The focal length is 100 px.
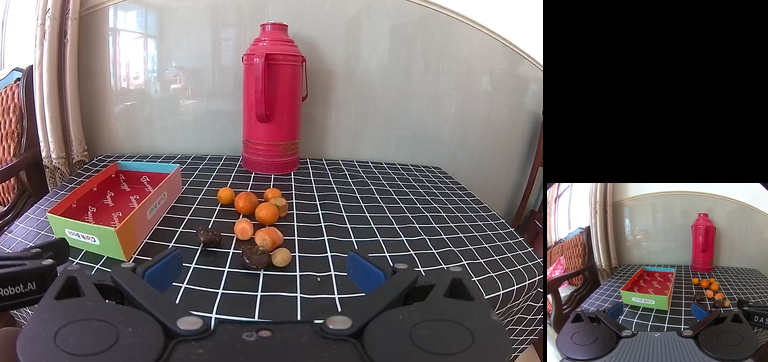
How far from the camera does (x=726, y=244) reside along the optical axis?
59.0 cm

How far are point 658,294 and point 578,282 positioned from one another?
0.765 m

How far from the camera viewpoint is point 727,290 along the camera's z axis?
15.22 inches

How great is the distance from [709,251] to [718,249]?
0.610ft

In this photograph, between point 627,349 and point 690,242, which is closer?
point 627,349

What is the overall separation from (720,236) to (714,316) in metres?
0.718

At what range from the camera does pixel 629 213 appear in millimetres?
640

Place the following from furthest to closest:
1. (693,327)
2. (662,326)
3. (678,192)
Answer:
1. (678,192)
2. (662,326)
3. (693,327)

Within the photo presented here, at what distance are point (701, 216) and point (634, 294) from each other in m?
0.537

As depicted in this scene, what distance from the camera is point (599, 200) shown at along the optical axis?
480 mm

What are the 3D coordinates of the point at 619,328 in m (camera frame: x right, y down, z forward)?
(-0.027, 0.036, 0.064)

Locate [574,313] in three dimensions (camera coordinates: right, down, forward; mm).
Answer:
(-78, 33, 70)

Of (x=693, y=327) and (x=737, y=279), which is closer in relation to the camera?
(x=693, y=327)

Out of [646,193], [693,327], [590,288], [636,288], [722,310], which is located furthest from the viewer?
[590,288]

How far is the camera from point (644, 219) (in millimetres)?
647

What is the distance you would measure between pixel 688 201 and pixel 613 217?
22.93 inches

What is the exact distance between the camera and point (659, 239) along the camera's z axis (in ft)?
2.255

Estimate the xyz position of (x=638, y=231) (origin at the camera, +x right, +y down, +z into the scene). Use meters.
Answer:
(-0.136, -0.343, 0.690)

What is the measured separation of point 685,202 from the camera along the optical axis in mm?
540

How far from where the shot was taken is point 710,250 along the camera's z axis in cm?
51.5

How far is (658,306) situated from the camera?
314 mm

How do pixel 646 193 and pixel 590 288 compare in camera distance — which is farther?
pixel 590 288

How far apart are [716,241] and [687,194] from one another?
394 millimetres
